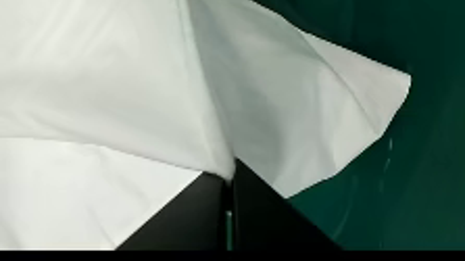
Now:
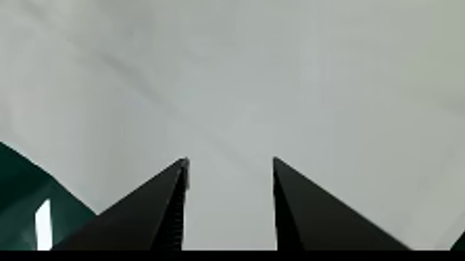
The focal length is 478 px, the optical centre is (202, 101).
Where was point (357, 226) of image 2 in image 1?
on the gripper
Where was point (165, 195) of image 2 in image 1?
on the gripper
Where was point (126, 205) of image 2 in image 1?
on the gripper
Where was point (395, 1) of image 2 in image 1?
out of view
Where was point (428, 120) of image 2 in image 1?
out of view
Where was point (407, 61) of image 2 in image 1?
out of view
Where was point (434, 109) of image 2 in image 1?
out of view
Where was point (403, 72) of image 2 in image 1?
out of view
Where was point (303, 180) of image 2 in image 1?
on the gripper
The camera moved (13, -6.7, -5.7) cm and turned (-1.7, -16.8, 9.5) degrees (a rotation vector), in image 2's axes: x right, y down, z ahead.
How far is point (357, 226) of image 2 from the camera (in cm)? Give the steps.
In image 1: it moves with the camera, so can't triangulate
Estimated depth ≈ 11.2 cm
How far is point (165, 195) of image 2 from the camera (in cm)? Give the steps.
In image 1: it moves with the camera, so can't triangulate
Estimated depth ≈ 13.5 cm
